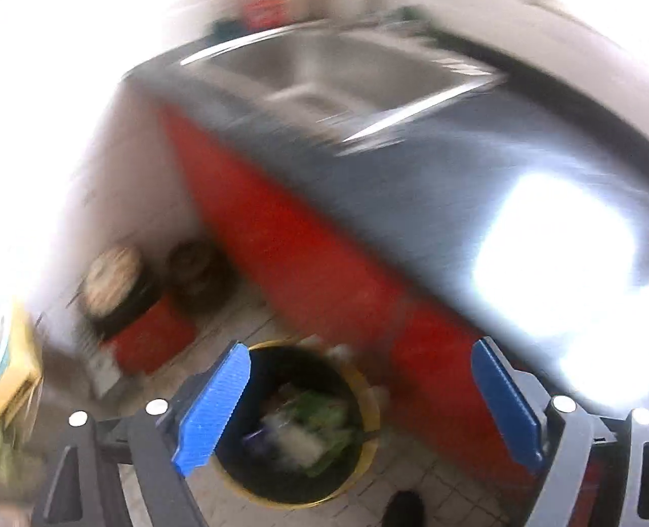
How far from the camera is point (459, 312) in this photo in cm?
18.0

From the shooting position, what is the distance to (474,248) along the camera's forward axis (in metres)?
0.201

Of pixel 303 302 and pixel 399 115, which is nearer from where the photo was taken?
pixel 399 115

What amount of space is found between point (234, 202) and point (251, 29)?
1.508 feet

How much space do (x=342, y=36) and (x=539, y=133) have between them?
0.456m

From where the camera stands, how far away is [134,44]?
0.501m

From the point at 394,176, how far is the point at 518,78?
1.378 ft

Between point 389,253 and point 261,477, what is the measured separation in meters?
0.442

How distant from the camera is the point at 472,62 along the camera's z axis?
420mm

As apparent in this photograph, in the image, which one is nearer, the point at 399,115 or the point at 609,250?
the point at 609,250

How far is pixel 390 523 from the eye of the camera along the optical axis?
563 millimetres

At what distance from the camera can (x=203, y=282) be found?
35.53 inches

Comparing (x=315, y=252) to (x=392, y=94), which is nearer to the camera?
(x=315, y=252)

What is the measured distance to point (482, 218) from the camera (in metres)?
0.216

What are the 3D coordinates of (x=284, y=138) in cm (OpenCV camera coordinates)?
(-4.0, -11.9, 28.1)

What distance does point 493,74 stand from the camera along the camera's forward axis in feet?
1.300

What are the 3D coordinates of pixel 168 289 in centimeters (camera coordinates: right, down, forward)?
(-47.4, 7.8, 86.3)

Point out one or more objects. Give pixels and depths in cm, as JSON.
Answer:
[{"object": "dark jar", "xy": [194, 266], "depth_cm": 89.6}, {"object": "dark counter", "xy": [457, 194], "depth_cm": 23.0}, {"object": "red box", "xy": [152, 337], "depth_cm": 80.1}, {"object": "steel sink", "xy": [347, 67], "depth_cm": 57.8}]
